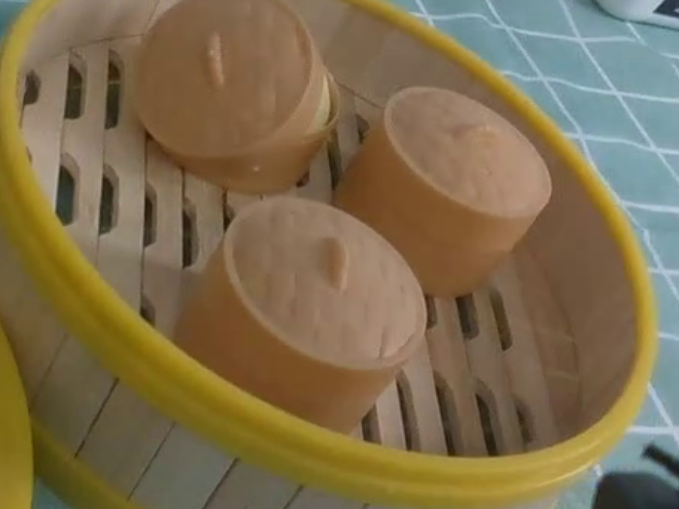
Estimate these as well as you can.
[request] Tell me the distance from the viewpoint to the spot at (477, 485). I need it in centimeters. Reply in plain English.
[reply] The spot at (477, 485) appears at a camera distance of 35.0 centimeters.
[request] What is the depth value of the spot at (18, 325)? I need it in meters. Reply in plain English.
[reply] Seen from the camera, the spot at (18, 325) lies at a depth of 0.346 meters.
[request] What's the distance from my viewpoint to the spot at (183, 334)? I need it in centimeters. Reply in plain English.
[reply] The distance between the lens and the spot at (183, 334) is 36.8 centimeters.
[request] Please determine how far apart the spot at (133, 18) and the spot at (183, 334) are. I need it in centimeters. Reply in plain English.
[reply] Between the spot at (133, 18) and the spot at (183, 334), the distance is 14.4 centimeters.
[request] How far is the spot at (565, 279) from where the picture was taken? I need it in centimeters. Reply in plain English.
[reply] The camera sees the spot at (565, 279) at a depth of 46.6 centimeters.
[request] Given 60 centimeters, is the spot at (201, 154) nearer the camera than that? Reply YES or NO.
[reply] YES
